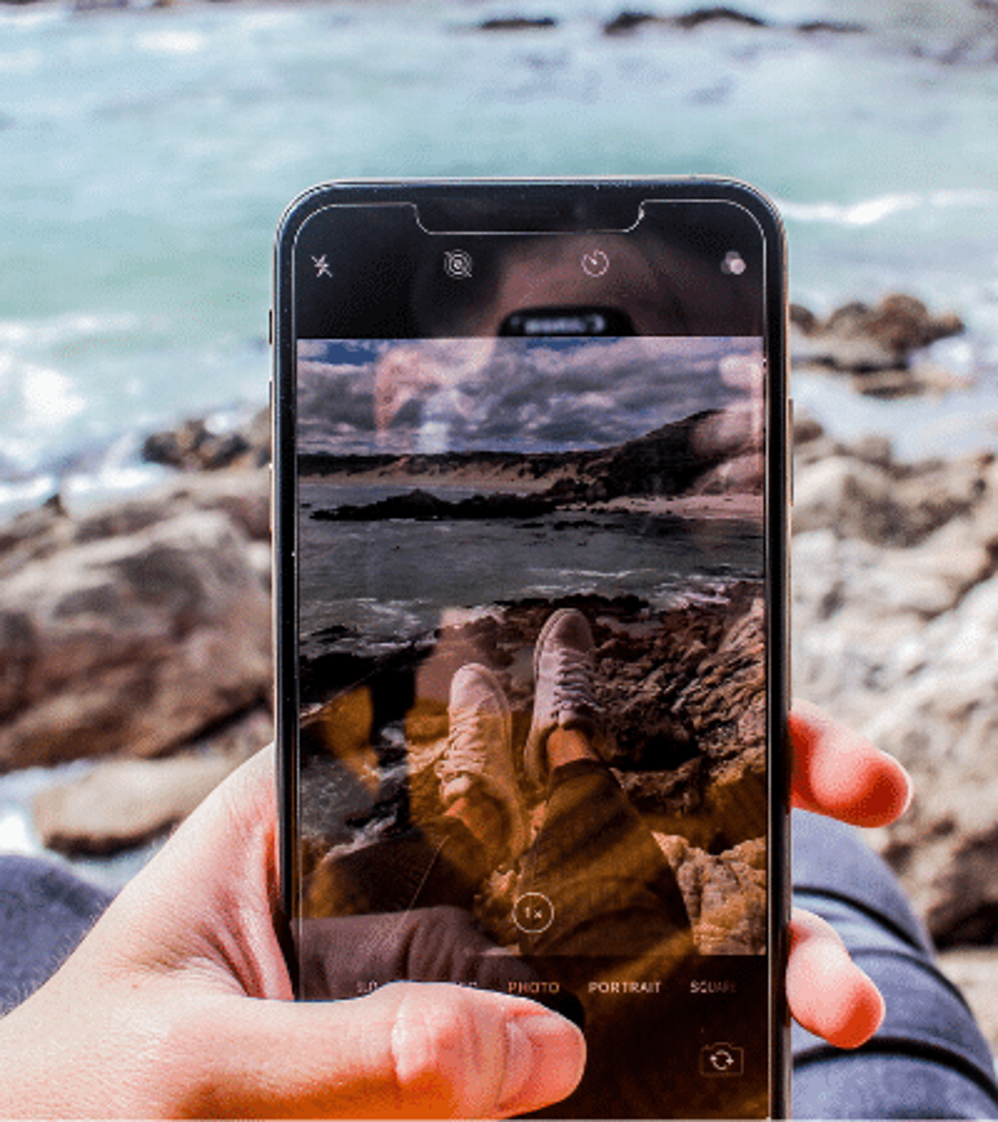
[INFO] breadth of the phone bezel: 0.073 m
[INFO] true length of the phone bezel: 0.134 m
